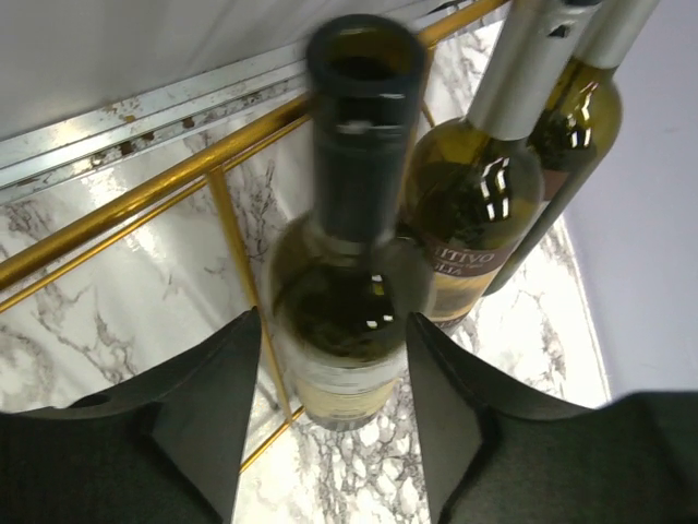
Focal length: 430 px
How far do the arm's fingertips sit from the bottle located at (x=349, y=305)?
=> 1.4 centimetres
